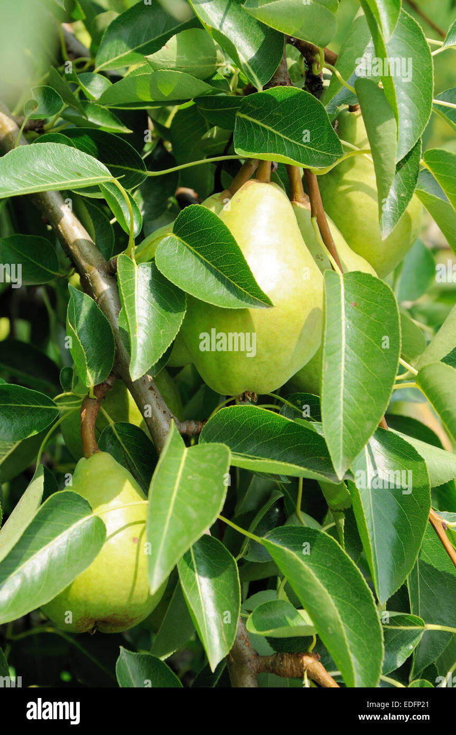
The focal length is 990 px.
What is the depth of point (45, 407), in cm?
46.6
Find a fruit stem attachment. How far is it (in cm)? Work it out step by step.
Position in the image: (320, 214)
Edge pixels: (305, 168), (341, 272)
Size in pixels = sqrt((341 - 305)^2 + (272 - 168)^2) = 110 px
True size: about 5.2 cm
Distance = focal length * true size / size in pixels = 990 * 5.2 / 110 = 46.8 cm
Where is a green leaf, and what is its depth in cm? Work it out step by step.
Position in the image: (357, 361)
Edge pixels: (341, 478), (364, 273)
Size in pixels = sqrt((364 - 341)^2 + (478 - 273)^2) = 206 px
True size: about 8.4 cm
Distance = focal length * true size / size in pixels = 990 * 8.4 / 206 = 40.4 cm
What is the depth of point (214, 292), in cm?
41.8
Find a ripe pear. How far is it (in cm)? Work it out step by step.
Position in the image: (278, 282)
Edge pixels: (244, 391), (278, 186)
Size in pixels = sqrt((278 - 244)^2 + (391 - 186)^2) = 208 px
True size: about 9.1 cm
Distance = focal length * true size / size in pixels = 990 * 9.1 / 208 = 43.3 cm
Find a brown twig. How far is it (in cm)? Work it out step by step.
Position in the image: (271, 663)
Edge pixels: (228, 656), (335, 681)
Size in pixels = sqrt((335 - 228)^2 + (681 - 656)^2) = 110 px
True size: about 4.9 cm
Distance = focal length * true size / size in pixels = 990 * 4.9 / 110 = 44.1 cm
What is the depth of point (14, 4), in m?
0.39
